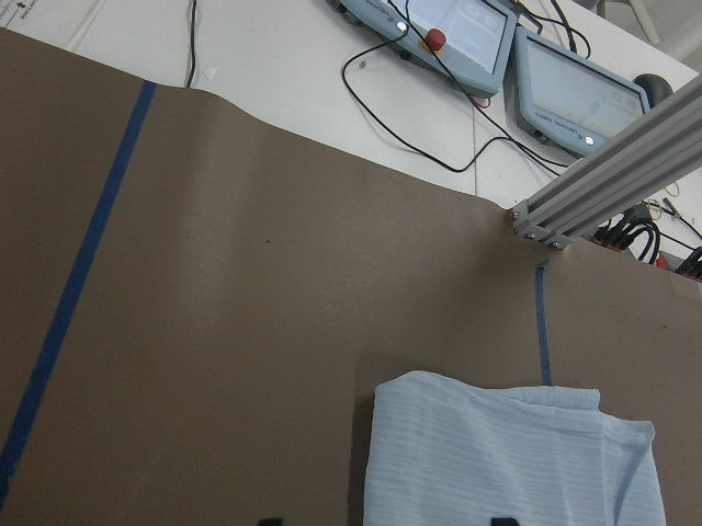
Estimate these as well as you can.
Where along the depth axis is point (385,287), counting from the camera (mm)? I'd estimate 437 mm.
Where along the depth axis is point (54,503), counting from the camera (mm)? I'd estimate 283 mm.
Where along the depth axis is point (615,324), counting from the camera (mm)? I'd estimate 543 mm.
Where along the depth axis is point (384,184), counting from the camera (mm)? I'd estimate 485 mm.
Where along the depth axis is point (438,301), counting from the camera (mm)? I'd estimate 455 mm.
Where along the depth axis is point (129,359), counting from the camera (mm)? I'd estimate 329 mm.
